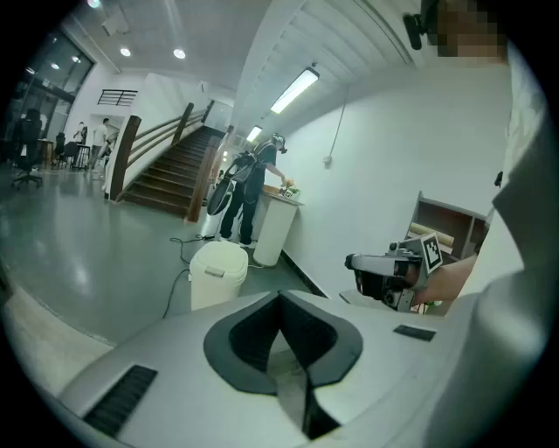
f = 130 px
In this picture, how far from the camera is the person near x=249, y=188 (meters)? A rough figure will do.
The person near x=249, y=188 sits about 1.50 m away.
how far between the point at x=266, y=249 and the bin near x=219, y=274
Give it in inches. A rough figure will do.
Looks like 40 in.
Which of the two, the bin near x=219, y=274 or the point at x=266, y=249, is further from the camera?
The point at x=266, y=249 sits farther back.
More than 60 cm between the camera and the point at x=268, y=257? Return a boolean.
True
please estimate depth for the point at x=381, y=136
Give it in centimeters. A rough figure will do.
The point at x=381, y=136 sits about 87 cm away.
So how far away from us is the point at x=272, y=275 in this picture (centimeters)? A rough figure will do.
Around 133 cm.
